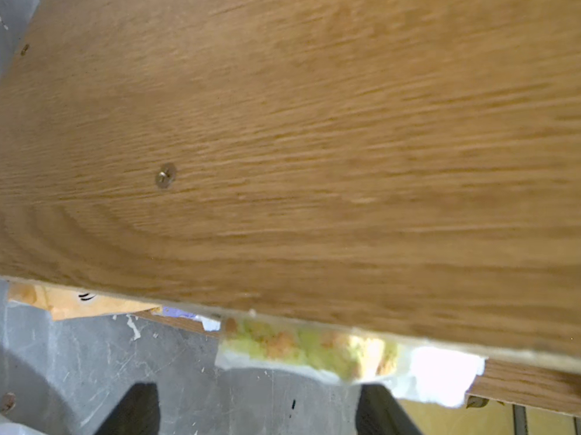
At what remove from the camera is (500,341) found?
0.068 metres

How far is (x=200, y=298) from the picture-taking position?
0.315 feet

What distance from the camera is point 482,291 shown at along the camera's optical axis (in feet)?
0.235

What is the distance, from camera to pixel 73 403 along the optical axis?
0.266 meters

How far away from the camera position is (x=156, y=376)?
333 millimetres

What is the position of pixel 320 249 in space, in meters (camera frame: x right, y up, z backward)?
(0.006, -0.006, -0.087)

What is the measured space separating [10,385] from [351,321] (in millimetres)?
245

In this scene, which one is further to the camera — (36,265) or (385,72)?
(36,265)

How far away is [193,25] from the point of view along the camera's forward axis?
14.1 centimetres

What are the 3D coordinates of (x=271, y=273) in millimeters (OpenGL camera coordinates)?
(-5, -12, -90)

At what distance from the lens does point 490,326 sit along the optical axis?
0.069m

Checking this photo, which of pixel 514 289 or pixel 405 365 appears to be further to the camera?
pixel 405 365

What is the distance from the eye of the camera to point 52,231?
134 mm

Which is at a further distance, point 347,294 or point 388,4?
point 388,4

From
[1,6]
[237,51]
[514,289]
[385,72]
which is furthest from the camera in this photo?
[1,6]

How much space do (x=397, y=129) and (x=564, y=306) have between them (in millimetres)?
43

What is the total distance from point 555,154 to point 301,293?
0.053m

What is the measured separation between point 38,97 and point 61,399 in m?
0.189

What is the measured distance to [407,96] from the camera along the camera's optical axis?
0.298 feet

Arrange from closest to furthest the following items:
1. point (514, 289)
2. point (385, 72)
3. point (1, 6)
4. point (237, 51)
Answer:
point (514, 289) < point (385, 72) < point (237, 51) < point (1, 6)

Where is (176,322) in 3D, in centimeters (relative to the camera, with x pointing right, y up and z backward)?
(-9.7, -8.2, -32.7)

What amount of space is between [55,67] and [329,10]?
15.1 centimetres

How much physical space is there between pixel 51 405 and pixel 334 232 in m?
0.259
